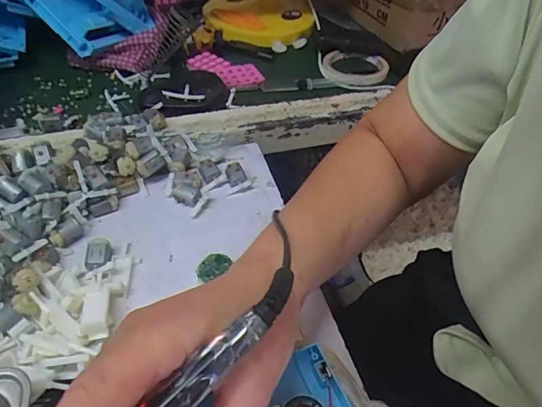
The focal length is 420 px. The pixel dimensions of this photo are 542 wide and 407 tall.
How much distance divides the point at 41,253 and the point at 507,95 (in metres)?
0.380

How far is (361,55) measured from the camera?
0.687m

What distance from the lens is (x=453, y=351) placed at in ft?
1.200

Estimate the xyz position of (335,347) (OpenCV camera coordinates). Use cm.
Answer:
(5.1, 11.4, 33.5)

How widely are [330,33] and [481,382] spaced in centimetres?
53.9

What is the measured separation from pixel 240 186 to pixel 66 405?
1.049 ft

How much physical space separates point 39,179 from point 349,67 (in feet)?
1.594

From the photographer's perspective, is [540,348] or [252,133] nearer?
[540,348]

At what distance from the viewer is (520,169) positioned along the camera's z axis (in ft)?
0.801

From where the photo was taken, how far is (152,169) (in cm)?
44.6

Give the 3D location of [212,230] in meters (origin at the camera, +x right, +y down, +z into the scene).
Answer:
(-0.058, 0.027, 0.418)

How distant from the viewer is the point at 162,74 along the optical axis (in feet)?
1.958

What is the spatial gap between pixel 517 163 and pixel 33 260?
1.213 feet

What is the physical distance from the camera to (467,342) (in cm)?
35.9

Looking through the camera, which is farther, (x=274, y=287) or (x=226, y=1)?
(x=226, y=1)

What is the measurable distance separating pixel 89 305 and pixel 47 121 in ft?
0.877

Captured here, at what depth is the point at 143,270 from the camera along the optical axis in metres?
0.379

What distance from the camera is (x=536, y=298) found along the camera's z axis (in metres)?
0.236

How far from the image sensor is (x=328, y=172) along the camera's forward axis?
13.59 inches

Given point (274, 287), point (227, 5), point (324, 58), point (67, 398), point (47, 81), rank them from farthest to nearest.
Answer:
point (227, 5) → point (324, 58) → point (47, 81) → point (274, 287) → point (67, 398)

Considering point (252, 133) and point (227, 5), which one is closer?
point (252, 133)

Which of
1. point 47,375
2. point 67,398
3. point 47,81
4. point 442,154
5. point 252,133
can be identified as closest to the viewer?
point 67,398

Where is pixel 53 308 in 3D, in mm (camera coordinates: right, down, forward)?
(-168, 81, 326)
